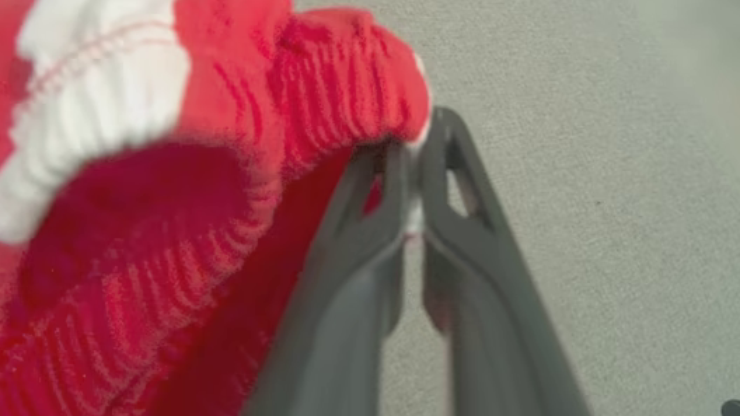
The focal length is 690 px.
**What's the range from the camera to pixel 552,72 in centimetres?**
50.1 cm

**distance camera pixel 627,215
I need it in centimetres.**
47.9 cm

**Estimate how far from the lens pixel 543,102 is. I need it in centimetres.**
47.5 cm

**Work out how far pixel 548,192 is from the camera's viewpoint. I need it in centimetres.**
43.7 cm

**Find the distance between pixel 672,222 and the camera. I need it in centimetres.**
51.0 cm

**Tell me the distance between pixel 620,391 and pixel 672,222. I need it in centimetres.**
15.8 cm

